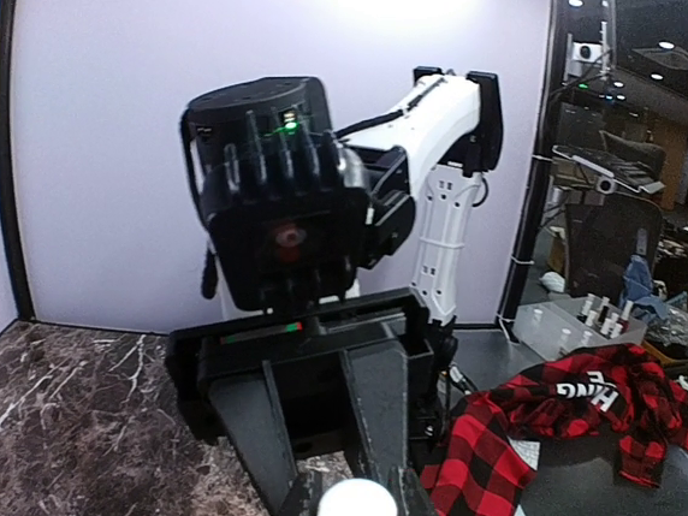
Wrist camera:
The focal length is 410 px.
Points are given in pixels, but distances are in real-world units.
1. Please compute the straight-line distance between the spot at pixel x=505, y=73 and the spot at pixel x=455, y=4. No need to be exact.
15 centimeters
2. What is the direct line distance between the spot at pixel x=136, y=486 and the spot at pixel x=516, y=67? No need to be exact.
84 centimeters
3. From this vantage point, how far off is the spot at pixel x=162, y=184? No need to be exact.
66 centimeters
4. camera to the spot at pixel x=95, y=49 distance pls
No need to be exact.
56 centimeters
